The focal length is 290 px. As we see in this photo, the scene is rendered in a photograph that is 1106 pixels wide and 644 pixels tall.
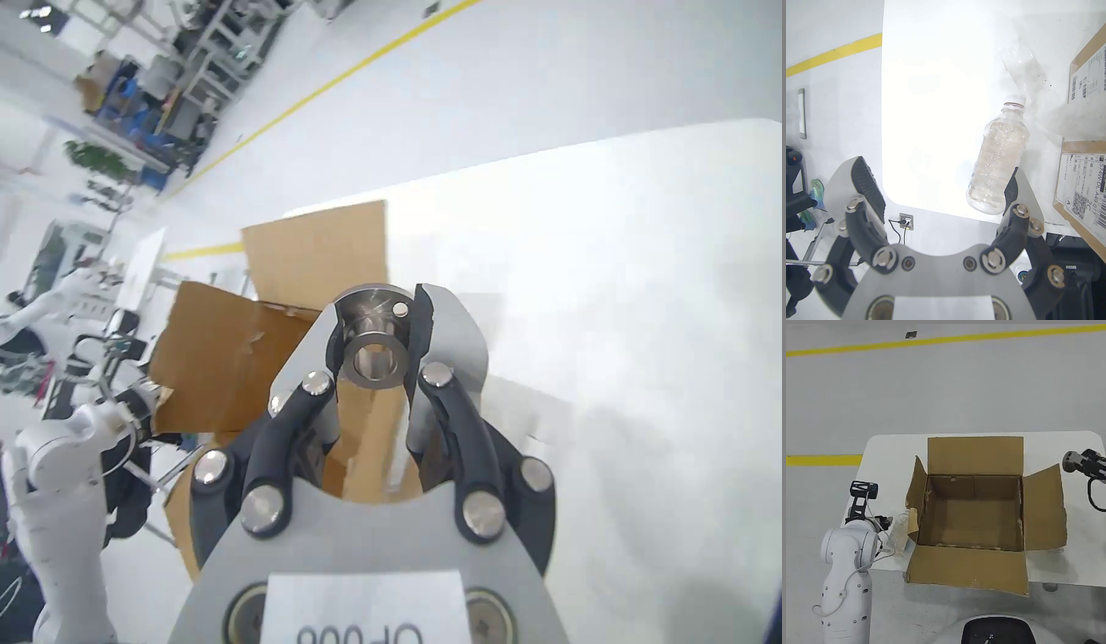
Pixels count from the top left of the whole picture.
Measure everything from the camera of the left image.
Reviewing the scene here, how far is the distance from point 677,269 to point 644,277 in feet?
0.101

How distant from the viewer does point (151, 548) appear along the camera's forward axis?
2.069 m

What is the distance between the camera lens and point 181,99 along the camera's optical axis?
3963mm

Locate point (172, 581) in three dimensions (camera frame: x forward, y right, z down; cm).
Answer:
(179.2, -136.8, 177.5)

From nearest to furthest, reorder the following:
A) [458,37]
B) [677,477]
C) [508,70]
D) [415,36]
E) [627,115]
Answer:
[677,477] → [627,115] → [508,70] → [458,37] → [415,36]

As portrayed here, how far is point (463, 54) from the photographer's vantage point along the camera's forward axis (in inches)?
57.49

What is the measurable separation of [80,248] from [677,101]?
8.224 m

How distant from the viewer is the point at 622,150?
0.339m

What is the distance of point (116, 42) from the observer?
13.172 feet

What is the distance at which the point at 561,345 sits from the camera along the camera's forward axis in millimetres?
333

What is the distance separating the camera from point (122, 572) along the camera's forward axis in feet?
7.375

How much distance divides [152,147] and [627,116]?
5898mm

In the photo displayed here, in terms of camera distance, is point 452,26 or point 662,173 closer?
point 662,173

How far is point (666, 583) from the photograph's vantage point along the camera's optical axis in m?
0.222

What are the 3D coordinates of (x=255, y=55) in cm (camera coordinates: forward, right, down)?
(361.4, -163.3, -337.3)

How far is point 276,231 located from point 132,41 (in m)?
6.553

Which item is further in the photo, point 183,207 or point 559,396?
point 183,207
